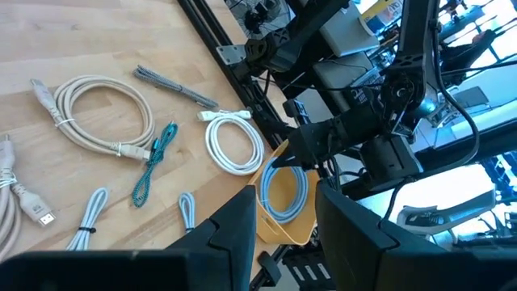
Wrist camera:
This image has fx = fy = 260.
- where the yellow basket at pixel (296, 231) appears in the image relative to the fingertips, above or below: Below
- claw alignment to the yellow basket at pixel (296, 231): Right by 5.7 centimetres and down by 26.3 centimetres
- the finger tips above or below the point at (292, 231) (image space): Above
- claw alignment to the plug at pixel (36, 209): Left by 26.4 centimetres and down by 11.0 centimetres
